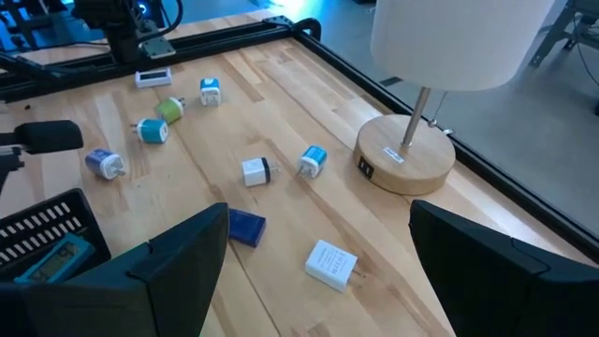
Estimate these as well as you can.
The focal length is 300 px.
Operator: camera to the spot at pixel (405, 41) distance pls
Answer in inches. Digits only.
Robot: 11.2
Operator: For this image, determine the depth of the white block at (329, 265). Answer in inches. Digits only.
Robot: 12.6
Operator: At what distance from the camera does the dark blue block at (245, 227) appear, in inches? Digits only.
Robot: 13.9
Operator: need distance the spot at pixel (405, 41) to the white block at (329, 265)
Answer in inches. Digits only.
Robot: 9.2
